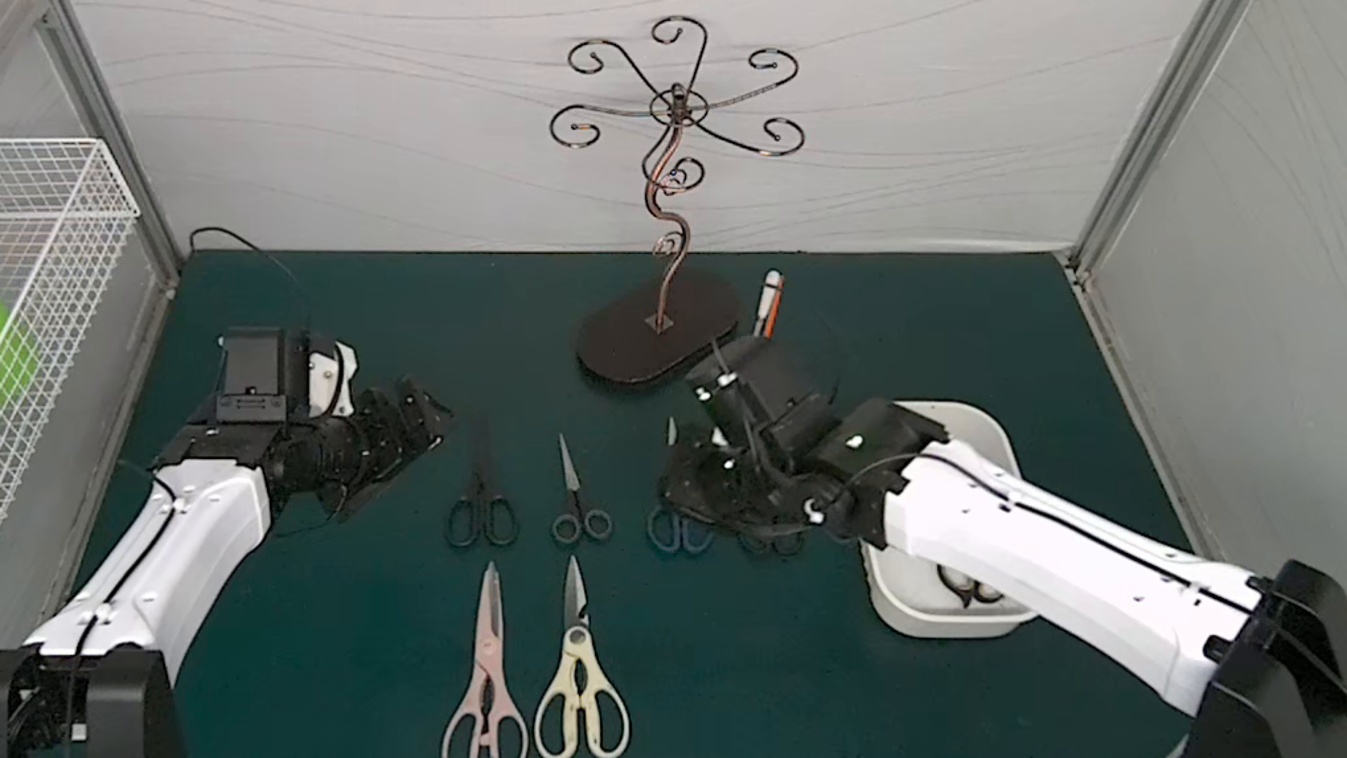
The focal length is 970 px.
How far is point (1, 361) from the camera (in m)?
0.64
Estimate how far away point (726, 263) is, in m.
1.24
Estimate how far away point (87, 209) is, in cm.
74.6
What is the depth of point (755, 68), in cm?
94.7
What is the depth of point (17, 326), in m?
0.66
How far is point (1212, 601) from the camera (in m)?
0.47
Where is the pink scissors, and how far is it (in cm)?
(495, 722), 86.4 cm
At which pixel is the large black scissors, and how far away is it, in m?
(485, 513), 0.997 m
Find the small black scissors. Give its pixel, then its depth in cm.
(599, 524), 99.4 cm
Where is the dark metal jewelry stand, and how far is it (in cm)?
(660, 330), 114.7 cm
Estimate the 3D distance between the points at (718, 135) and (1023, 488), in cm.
47.3
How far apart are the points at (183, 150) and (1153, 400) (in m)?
1.19
